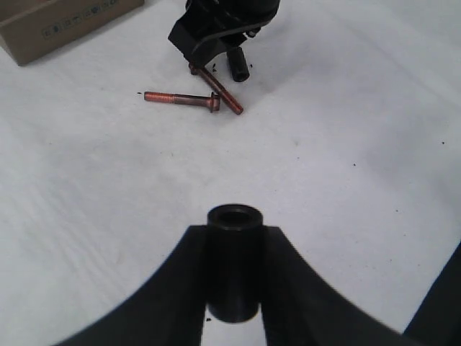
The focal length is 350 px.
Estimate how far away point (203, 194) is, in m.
0.315
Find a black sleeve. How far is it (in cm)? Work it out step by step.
Pixel: (235, 266)
Edges: (232, 323), (235, 204)
Apparent size = sqrt((235 - 232)**2 + (323 - 204)**2) = 119 px
Real size ~ 3.6 cm
Distance = focal length * real size / apparent size = 350 * 3.6 / 119 = 10.6 cm
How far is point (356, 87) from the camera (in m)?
0.394
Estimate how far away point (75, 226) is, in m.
0.288
